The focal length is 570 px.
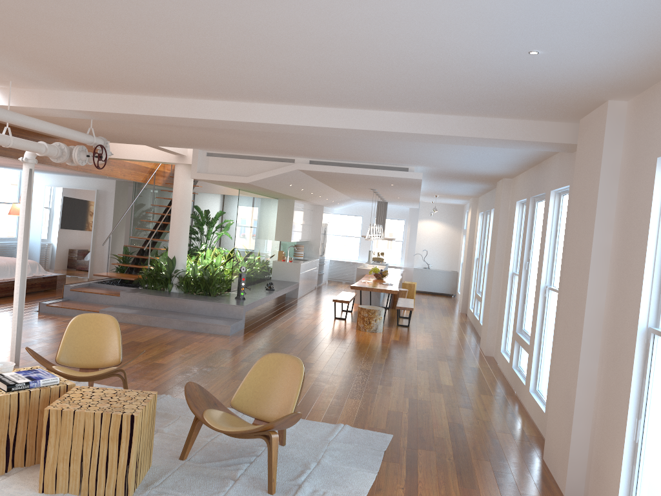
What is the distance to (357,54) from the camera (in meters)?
3.44

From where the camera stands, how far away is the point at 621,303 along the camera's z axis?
368 cm

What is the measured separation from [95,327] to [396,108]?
337cm

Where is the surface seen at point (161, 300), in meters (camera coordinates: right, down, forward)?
(-2.72, 0.85, 9.22)

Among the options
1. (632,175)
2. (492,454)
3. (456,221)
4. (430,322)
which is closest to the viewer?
(632,175)

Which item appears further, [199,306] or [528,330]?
[199,306]

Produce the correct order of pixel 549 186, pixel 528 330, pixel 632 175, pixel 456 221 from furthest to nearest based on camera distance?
pixel 456 221
pixel 528 330
pixel 549 186
pixel 632 175

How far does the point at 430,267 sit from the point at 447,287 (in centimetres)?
85

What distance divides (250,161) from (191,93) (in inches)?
140

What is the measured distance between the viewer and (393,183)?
915cm

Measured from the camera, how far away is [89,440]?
3431 mm

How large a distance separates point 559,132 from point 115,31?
3.50m

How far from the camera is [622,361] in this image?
3.57m

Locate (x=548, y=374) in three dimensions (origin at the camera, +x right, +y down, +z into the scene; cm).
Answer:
(215, 125, 565)

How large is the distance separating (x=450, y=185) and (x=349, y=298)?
9.42 ft

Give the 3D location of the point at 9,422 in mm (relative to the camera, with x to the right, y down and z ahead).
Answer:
(-2030, 1104, 3618)

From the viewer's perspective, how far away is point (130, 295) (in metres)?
9.30

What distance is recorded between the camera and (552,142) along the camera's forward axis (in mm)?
4805

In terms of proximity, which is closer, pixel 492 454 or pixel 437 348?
pixel 492 454

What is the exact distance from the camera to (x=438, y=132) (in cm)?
494

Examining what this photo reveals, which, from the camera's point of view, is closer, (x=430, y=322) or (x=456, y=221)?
(x=430, y=322)

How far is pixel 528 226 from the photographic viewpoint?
278 inches

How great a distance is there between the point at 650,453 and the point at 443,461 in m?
1.64
